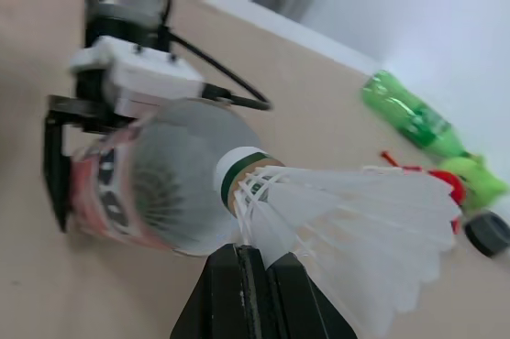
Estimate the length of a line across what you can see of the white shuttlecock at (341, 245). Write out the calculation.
Actual size ≈ 5.3 cm
Endpoints: (241, 230), (438, 260)
Size in the image = √((438 − 241)² + (260 − 230)²) = 199 px
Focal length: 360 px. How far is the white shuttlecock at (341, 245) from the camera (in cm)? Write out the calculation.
Depth = focal length × actual size ÷ size in the image = 360 × 5.3 ÷ 199 = 9.6 cm
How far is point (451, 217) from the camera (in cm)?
9.7
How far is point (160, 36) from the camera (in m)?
0.246
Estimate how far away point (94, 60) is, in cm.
20.4
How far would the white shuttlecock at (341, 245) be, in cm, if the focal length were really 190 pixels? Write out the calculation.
Depth = focal length × actual size ÷ size in the image = 190 × 5.3 ÷ 199 = 5.1 cm
